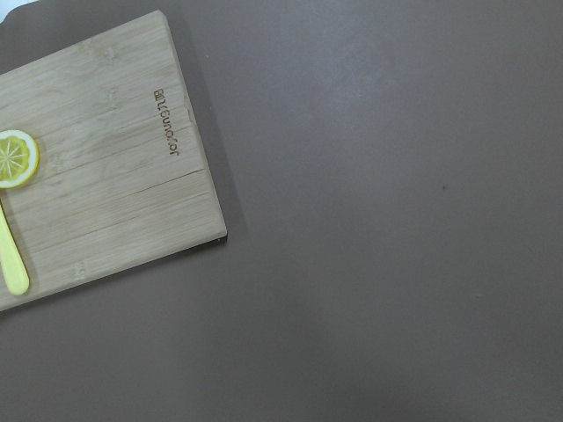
**Question:** Tell me how far into the scene pixel (x=102, y=33) sits, measured from the camera.
A: 41.8 cm
B: 71.7 cm
**Answer:** A

**Question:** I want to know how far pixel (x=107, y=93) is from the camera.
A: 40.6 cm
B: 139.4 cm
C: 75.3 cm
**Answer:** A

**Question:** How long would a straight line from pixel (x=233, y=272) to pixel (x=413, y=265) be?
A: 24.6 cm
B: 16.2 cm
**Answer:** B

**Question:** What's the depth to pixel (x=303, y=84)?
A: 25.7 cm
B: 59.8 cm
C: 91.2 cm
D: 39.2 cm
**Answer:** D

**Question:** depth of pixel (x=233, y=272)
A: 181.6 cm
B: 37.8 cm
C: 82.8 cm
D: 398.2 cm
**Answer:** B

**Question:** Find the real distance, not the image one, between pixel (x=319, y=347) and pixel (x=107, y=93).
A: 148.3 cm
B: 319.5 cm
C: 32.0 cm
D: 68.9 cm
**Answer:** C

